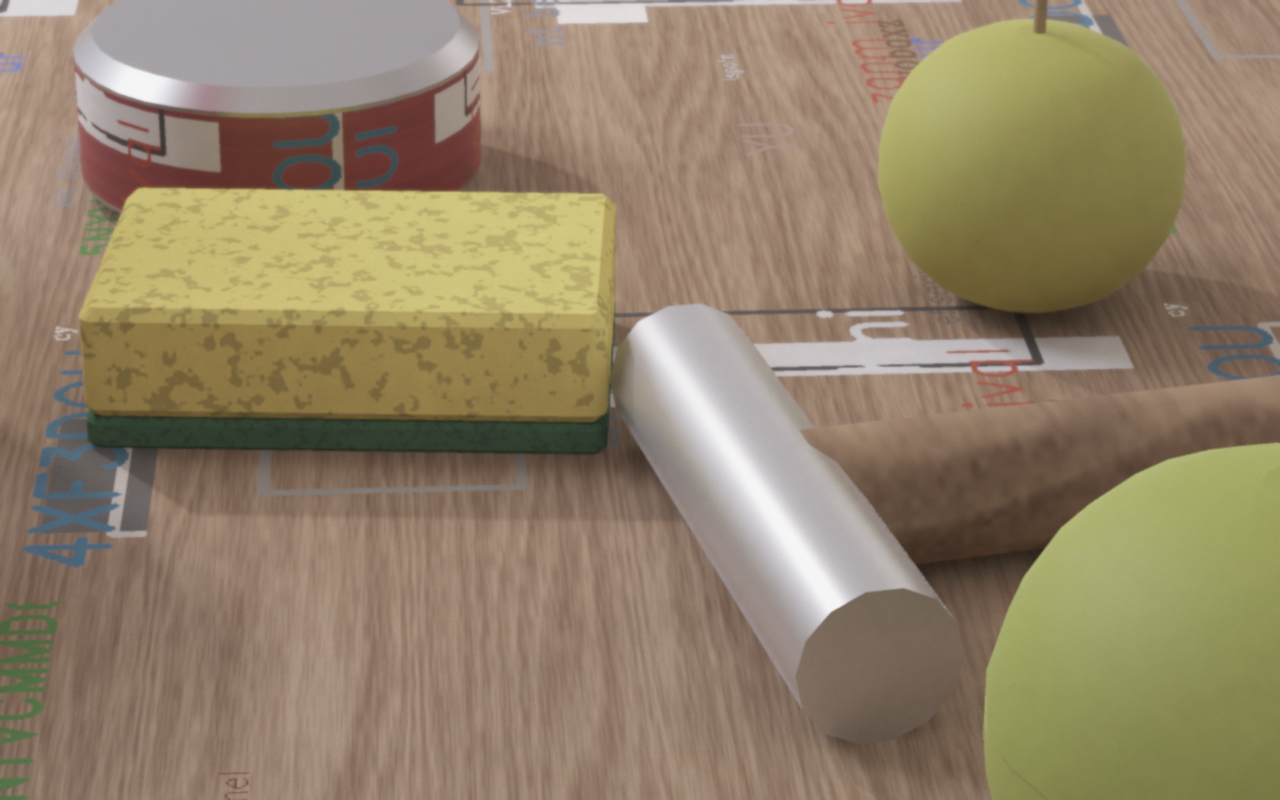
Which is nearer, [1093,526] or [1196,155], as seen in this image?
[1093,526]

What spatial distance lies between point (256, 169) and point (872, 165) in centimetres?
13.9

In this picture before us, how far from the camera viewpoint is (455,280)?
61.8 centimetres

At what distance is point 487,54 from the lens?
0.81m

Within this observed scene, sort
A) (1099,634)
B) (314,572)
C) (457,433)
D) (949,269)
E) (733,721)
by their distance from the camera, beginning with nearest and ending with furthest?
(1099,634)
(733,721)
(314,572)
(457,433)
(949,269)

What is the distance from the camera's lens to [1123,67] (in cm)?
65.3

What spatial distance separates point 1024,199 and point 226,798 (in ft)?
0.69

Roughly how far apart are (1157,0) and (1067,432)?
11.90 inches

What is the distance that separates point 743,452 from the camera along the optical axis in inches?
22.06

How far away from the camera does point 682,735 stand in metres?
0.53

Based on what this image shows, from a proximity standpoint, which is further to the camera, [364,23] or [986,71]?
[364,23]

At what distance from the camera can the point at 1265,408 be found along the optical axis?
57.9 cm

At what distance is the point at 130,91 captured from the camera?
69.3cm

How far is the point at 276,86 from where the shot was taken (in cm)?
68.7

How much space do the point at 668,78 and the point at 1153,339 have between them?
17.3 centimetres

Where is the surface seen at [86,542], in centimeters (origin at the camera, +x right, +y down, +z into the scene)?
(-9.4, 2.4, 58.4)

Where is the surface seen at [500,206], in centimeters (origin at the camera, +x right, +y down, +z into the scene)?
(-2.6, -3.7, 65.1)

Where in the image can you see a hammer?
(875, 488)
